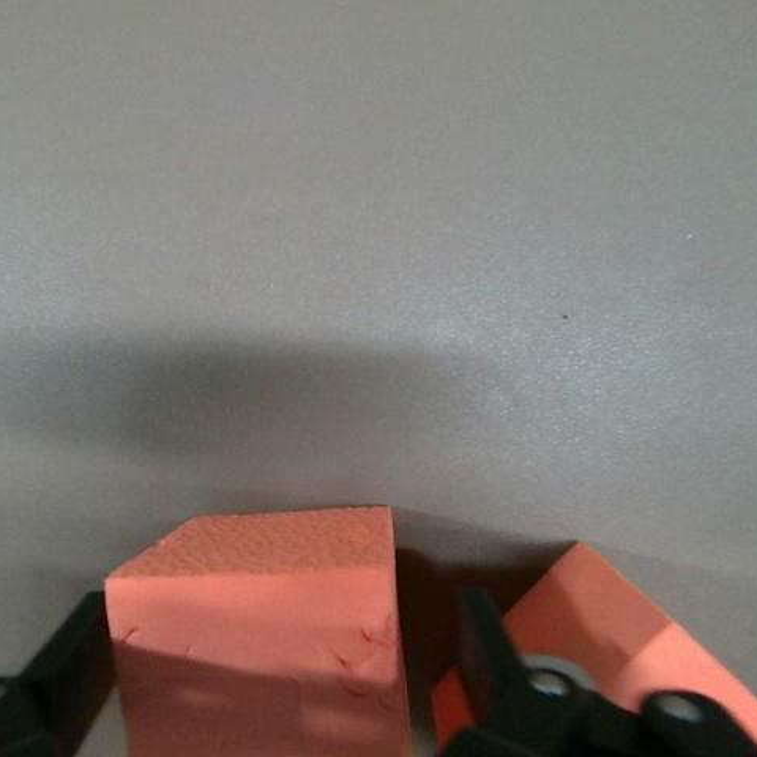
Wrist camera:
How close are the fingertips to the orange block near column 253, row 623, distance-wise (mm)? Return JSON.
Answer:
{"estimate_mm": 45}
